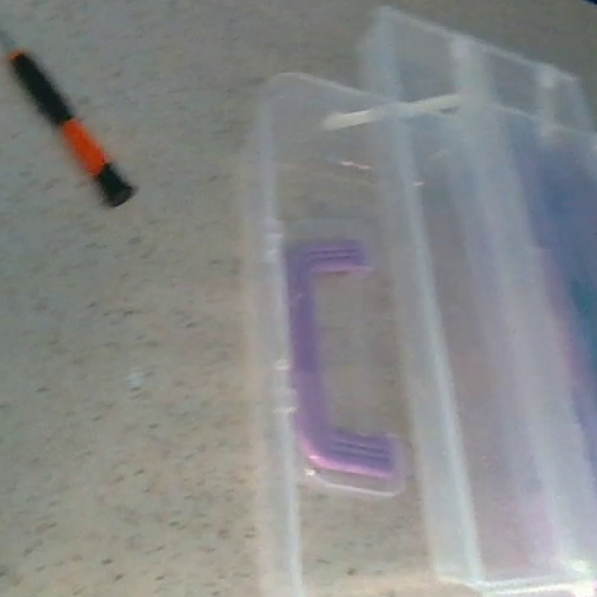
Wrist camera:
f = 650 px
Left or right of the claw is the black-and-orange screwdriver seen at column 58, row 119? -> Left.
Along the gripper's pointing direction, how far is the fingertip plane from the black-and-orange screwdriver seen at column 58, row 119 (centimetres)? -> Approx. 24.9 cm.
